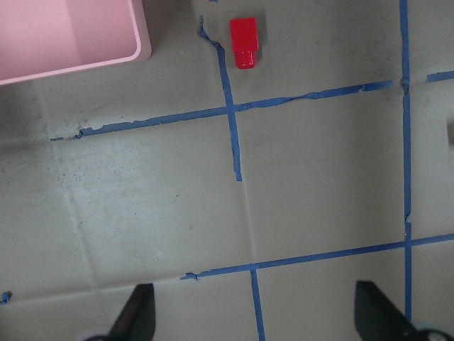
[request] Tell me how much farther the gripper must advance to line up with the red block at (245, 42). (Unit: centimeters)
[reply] 26.3 cm
